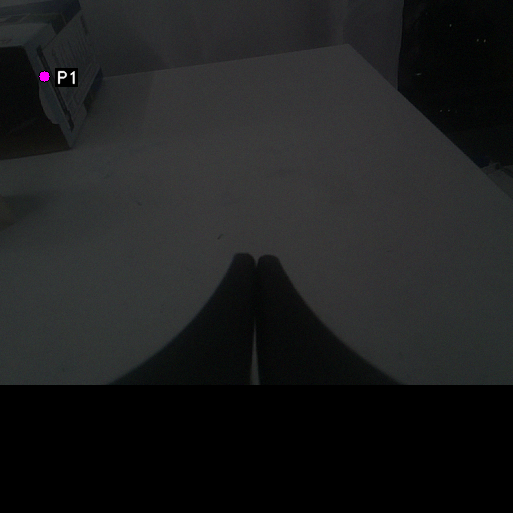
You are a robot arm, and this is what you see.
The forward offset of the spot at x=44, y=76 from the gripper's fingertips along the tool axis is 35.5 cm.
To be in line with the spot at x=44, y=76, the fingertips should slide 23.0 cm left.
